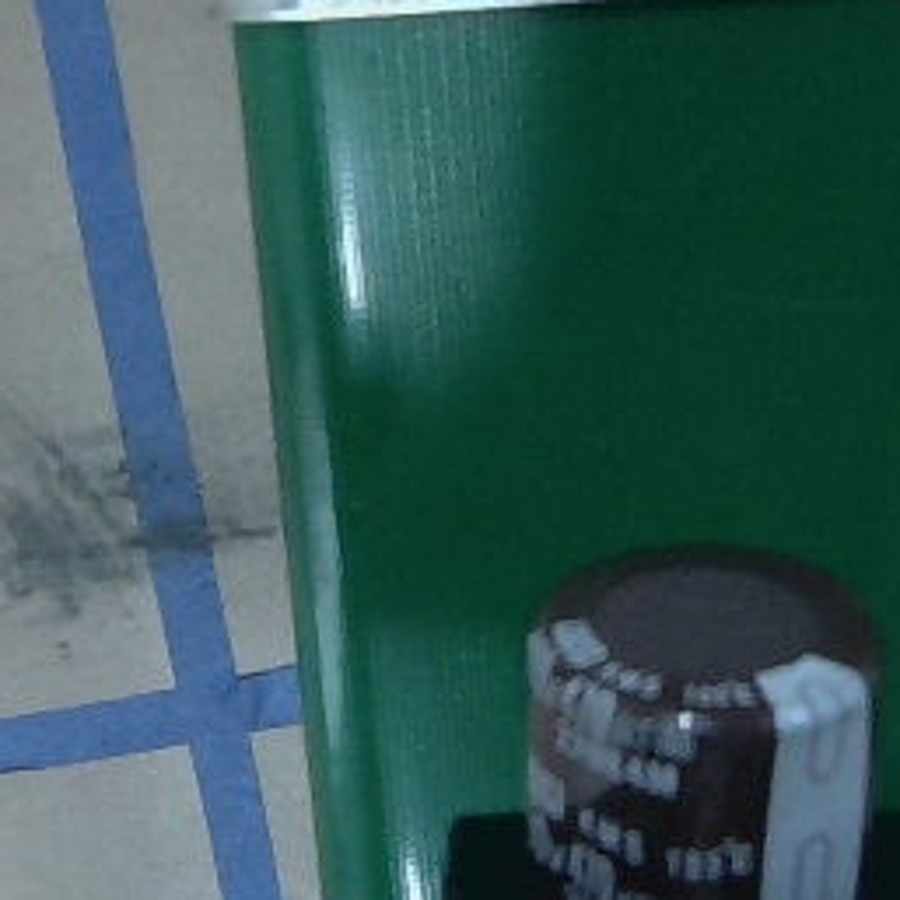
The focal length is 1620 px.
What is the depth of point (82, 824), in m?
0.275
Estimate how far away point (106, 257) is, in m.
0.255
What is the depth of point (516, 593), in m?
0.191
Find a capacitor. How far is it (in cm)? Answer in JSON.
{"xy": [702, 681], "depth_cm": 13.2}
